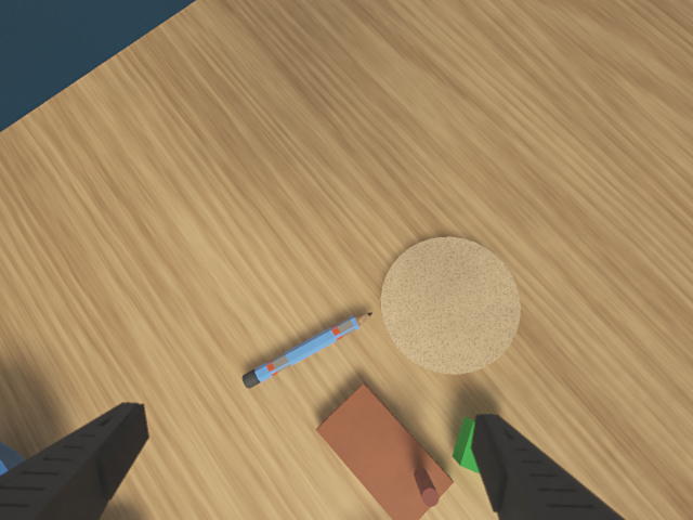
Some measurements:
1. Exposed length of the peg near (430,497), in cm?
4.5 cm
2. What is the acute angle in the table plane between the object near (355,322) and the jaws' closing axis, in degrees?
30°
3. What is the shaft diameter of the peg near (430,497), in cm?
0.9 cm
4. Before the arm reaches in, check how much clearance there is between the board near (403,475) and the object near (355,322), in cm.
3.3 cm
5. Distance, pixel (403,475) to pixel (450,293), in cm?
12.3 cm
